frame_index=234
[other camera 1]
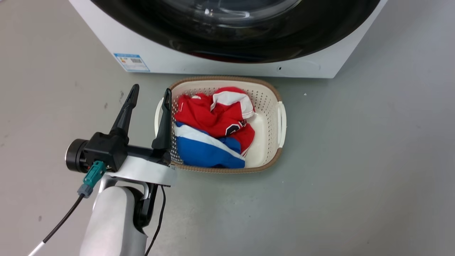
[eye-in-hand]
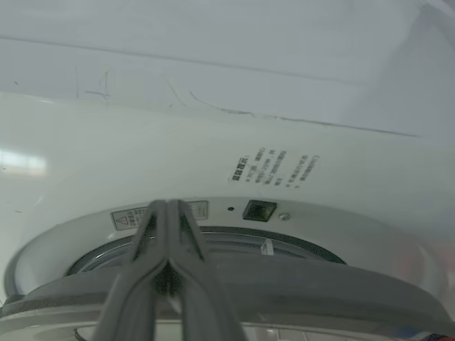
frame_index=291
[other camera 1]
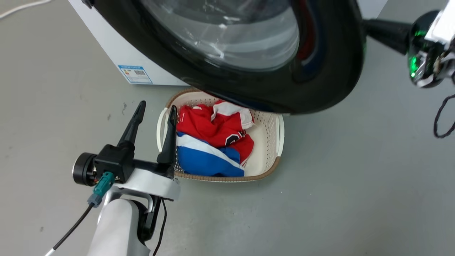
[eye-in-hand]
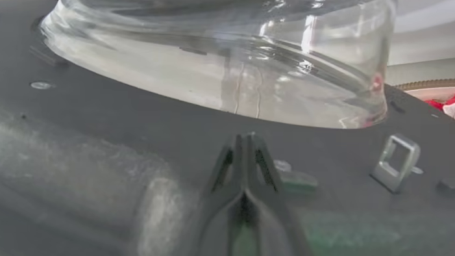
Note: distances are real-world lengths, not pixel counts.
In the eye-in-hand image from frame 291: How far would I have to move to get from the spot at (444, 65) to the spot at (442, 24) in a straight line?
approximately 19.0 centimeters
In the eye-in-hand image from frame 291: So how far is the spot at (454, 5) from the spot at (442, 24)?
approximately 5.0 centimeters
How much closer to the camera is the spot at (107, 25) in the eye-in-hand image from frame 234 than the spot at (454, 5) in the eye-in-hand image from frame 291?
10.2 centimeters
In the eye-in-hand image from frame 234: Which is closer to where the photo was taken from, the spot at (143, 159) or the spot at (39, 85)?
the spot at (39, 85)
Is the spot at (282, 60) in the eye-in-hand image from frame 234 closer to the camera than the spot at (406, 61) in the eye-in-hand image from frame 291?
yes
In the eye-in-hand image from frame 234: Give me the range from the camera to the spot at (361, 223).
approximately 27.8 centimeters
